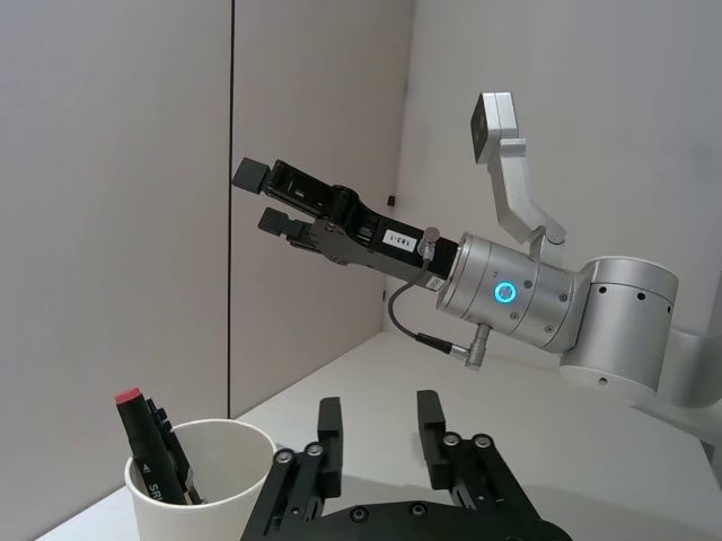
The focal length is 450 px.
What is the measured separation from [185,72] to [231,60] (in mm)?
61

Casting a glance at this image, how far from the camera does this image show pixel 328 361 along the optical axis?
709 millimetres

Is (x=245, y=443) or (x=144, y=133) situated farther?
(x=144, y=133)

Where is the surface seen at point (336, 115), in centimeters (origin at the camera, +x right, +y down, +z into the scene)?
(-3.6, -20.3, 60.9)

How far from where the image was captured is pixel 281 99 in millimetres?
507

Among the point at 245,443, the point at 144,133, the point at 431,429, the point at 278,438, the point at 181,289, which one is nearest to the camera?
the point at 431,429

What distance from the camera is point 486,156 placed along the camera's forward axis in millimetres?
341

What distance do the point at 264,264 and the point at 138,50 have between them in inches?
10.09

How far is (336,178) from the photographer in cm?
64.2

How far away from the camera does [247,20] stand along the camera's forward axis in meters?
0.44

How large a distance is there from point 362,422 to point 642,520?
32.2cm

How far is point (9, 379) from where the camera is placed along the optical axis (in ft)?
1.00

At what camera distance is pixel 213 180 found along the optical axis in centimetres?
44.4

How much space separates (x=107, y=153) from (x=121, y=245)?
74mm

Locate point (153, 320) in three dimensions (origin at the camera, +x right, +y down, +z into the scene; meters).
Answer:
(-0.190, 0.052, 0.403)

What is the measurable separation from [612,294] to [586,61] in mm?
504

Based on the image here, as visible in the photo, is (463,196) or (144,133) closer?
(144,133)

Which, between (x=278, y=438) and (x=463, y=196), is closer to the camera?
(x=278, y=438)

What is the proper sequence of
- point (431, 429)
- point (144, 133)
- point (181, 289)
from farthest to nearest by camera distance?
point (181, 289) → point (144, 133) → point (431, 429)

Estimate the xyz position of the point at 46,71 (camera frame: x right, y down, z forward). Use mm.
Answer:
(-214, -130, 298)

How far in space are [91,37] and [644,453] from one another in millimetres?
772

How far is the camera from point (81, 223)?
0.33 m

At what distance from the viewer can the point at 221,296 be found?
475 mm
